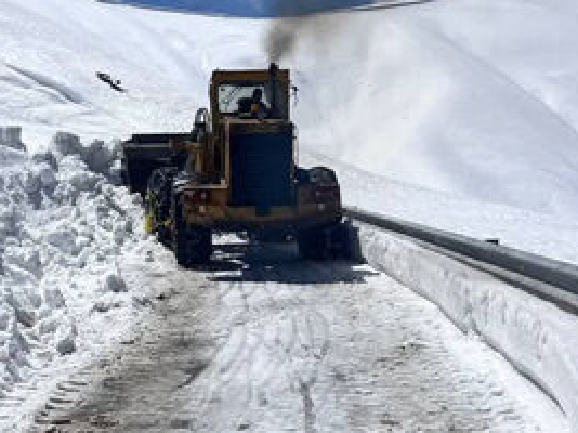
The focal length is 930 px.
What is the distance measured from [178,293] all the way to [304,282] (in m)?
1.77

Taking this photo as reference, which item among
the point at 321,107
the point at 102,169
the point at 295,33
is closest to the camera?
the point at 102,169

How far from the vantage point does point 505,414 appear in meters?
6.27

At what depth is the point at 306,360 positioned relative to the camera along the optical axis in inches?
308

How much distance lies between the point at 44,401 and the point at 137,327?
2.55 m

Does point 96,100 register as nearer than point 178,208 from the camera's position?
No

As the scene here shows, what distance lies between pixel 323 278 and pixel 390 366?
15.9 ft

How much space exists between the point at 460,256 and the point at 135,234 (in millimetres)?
6147

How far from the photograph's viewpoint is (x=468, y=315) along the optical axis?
8.85 m

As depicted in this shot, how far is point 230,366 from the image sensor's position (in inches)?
299

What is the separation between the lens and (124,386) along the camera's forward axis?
6.99 meters

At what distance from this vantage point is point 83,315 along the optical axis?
30.7ft

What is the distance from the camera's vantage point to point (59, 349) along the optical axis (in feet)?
25.8

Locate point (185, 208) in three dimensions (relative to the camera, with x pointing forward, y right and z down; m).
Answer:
(12.92, -1.45, -0.11)

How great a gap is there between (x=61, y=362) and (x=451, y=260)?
4.79 metres

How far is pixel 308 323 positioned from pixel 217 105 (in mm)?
5990

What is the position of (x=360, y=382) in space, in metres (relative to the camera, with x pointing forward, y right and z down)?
(7.17, 0.53, 1.25)

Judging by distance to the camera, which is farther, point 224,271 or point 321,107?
point 321,107

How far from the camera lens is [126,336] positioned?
8.64m

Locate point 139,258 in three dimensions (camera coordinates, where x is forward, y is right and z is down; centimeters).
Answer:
(1367, -221, 63)

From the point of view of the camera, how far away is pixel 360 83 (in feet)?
185

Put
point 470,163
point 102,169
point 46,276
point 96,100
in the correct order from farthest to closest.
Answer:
point 470,163
point 96,100
point 102,169
point 46,276
